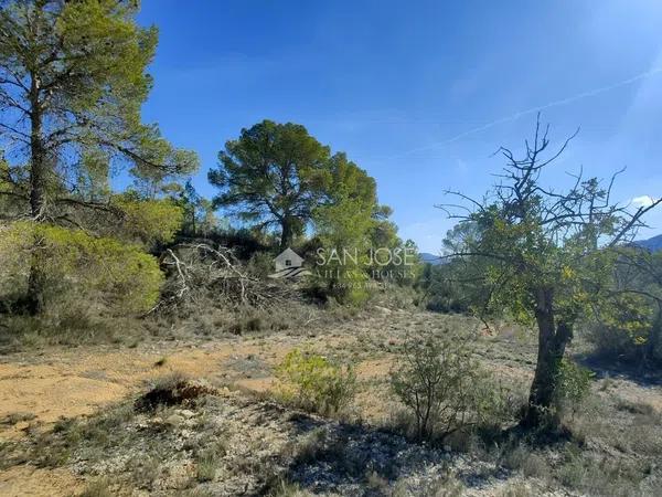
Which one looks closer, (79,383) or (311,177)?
(79,383)

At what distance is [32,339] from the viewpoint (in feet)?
29.3

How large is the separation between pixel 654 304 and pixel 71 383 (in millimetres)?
15309

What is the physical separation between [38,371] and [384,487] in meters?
6.72

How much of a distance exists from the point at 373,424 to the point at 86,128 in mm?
8781

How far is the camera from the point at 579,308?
6.30 metres

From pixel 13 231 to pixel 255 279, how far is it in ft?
29.0

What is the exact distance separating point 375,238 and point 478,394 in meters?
22.8

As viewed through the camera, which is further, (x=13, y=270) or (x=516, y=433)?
(x=13, y=270)

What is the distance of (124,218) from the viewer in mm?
10023

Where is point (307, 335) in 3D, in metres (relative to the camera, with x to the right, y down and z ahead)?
(-0.77, 2.80, 13.39)

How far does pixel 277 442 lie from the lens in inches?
181

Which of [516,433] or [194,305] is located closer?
[516,433]

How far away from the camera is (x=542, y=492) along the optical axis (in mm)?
4012

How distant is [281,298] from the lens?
15945 millimetres

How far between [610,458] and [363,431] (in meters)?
3.41

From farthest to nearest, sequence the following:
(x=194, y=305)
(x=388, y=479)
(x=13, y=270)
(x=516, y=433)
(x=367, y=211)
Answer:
(x=367, y=211), (x=194, y=305), (x=13, y=270), (x=516, y=433), (x=388, y=479)

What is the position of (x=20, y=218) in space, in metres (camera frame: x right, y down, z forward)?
(-6.37, -0.62, 8.51)

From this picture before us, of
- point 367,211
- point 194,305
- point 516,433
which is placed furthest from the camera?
point 367,211

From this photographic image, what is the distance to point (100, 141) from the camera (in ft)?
31.1

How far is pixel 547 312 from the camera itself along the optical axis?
6555 mm

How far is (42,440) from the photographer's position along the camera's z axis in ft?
15.0

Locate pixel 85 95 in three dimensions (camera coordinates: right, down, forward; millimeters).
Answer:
(-5394, -3358, 9117)
